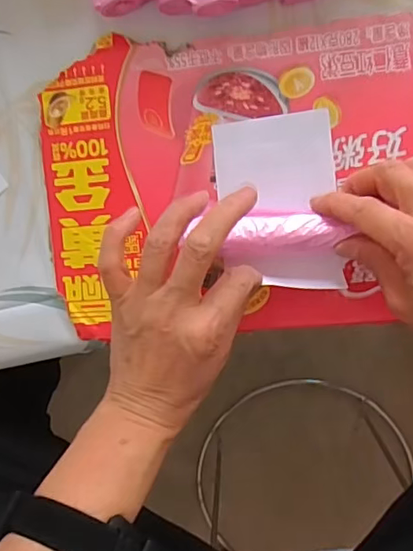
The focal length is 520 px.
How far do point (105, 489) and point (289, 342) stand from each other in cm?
59.1

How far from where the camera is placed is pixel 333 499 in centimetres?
86.5

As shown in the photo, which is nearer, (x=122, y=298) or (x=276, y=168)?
(x=122, y=298)

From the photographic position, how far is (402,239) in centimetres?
28.8

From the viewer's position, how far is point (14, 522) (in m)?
0.266

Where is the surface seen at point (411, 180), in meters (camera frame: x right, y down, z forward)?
(0.116, -0.054, 0.304)

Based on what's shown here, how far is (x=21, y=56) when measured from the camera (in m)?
0.370

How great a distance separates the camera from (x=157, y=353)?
299 mm

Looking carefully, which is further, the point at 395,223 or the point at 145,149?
the point at 145,149

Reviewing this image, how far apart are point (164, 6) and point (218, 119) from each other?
7.9 cm

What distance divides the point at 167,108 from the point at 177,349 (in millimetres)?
174

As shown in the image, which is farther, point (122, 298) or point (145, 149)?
point (145, 149)

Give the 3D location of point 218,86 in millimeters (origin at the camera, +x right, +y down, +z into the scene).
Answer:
(8, -129, 359)

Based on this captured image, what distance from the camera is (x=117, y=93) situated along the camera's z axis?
14.29 inches

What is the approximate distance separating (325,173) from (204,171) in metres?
0.082

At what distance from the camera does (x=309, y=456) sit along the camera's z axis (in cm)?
87.0

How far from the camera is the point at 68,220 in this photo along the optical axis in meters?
0.376

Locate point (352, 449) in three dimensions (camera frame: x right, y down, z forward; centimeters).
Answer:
(23.5, 28.1, 85.6)

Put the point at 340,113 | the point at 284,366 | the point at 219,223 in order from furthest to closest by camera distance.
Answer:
the point at 284,366
the point at 340,113
the point at 219,223

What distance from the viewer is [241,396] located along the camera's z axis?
86.1 cm

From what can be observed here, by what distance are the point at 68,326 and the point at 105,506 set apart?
14.8 centimetres

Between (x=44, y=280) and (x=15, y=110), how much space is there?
0.125 m

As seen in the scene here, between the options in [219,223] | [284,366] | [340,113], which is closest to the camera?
[219,223]
